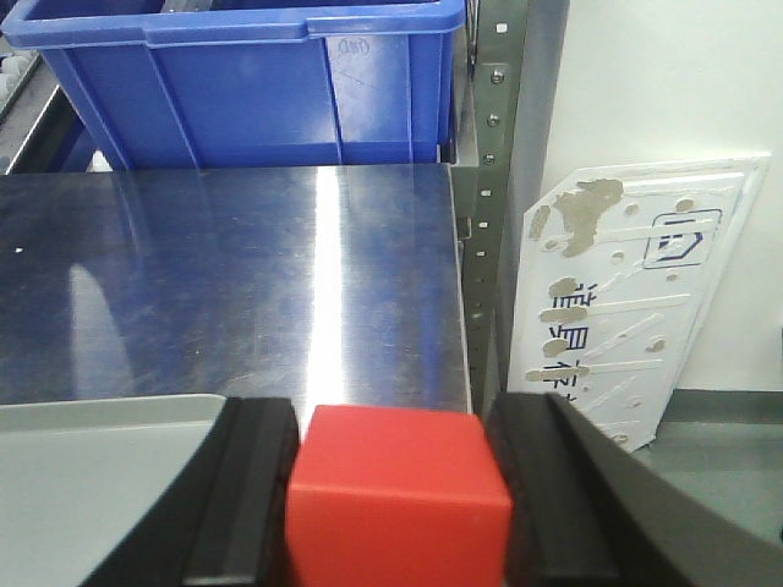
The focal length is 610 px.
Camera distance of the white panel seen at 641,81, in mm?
742 millimetres.

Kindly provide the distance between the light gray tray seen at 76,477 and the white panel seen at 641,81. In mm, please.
715 millimetres.

